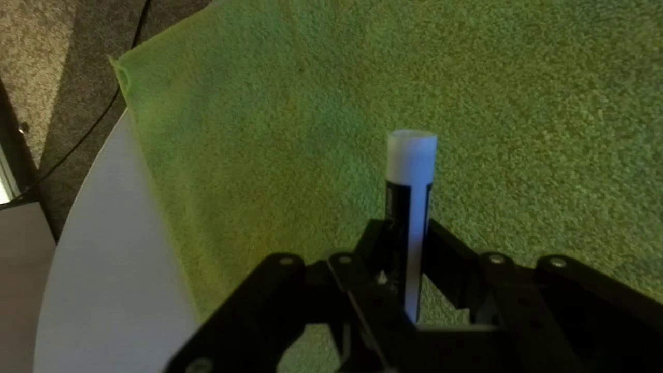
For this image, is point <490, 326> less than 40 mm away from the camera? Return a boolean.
False

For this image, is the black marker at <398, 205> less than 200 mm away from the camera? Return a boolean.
True

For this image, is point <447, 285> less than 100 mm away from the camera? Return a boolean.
False

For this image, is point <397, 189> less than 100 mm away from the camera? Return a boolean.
False

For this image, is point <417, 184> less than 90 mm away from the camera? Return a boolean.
False

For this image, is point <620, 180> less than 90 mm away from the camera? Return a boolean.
False

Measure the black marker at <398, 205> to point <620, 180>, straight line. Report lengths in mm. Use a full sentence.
The distance of the black marker at <398, 205> from point <620, 180> is about 97 mm.

